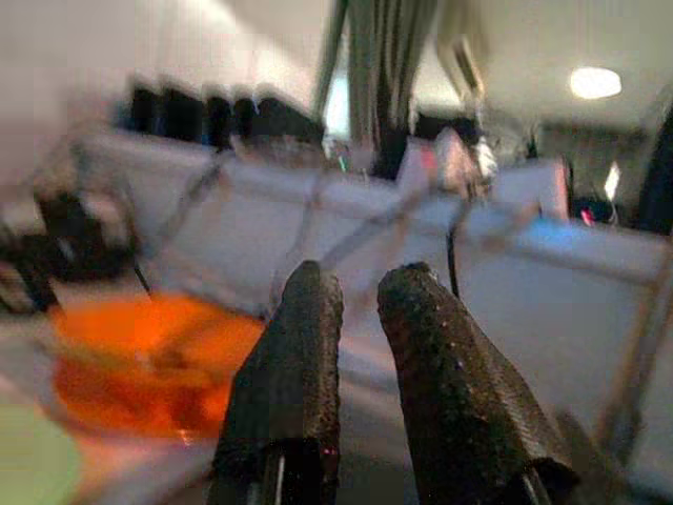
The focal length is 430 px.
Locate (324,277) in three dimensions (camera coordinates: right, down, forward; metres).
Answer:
(-0.002, 0.007, 0.090)

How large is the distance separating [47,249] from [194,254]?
195 millimetres

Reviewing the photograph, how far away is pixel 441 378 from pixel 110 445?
1.031 feet

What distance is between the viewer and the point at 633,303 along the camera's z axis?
0.363 metres

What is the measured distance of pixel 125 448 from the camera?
0.299 meters

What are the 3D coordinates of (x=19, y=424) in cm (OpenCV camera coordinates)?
(-21.7, 12.5, 29.1)

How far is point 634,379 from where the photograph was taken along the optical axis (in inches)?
13.41

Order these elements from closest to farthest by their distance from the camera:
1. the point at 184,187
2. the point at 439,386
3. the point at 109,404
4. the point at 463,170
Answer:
the point at 439,386, the point at 109,404, the point at 463,170, the point at 184,187

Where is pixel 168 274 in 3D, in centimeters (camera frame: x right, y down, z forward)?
(-24.4, 4.4, 62.5)

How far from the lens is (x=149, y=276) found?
63.3 centimetres

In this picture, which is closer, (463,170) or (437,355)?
(437,355)

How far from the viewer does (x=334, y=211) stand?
19.36 inches

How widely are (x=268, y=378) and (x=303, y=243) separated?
450mm

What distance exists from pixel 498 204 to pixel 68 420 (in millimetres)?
400

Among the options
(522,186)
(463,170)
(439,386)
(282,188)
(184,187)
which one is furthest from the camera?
(184,187)

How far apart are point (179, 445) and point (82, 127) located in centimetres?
66.3

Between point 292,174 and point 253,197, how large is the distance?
7.2cm

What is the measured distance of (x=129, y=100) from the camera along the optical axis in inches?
29.60

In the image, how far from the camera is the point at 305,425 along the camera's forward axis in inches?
2.25

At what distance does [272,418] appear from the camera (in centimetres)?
5.9

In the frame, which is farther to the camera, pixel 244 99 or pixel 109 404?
pixel 244 99

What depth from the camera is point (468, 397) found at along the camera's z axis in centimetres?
6.1
